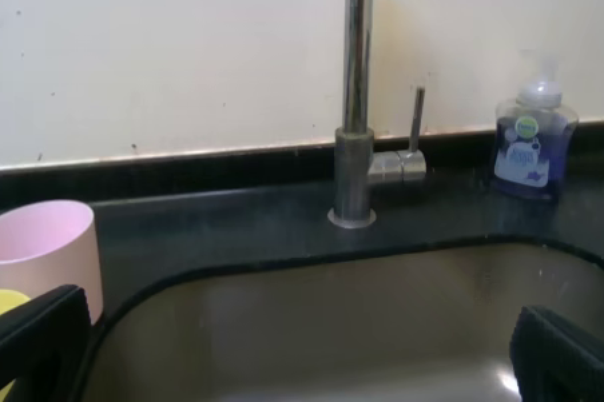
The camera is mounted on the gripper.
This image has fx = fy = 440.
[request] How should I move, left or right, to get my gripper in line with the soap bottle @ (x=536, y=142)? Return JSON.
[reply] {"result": "right"}
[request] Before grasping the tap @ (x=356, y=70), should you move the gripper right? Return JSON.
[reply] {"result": true}
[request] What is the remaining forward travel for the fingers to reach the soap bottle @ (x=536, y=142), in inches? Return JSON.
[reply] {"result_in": 13.7}
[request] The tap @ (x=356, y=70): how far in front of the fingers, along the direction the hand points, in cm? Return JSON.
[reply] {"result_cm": 29.2}
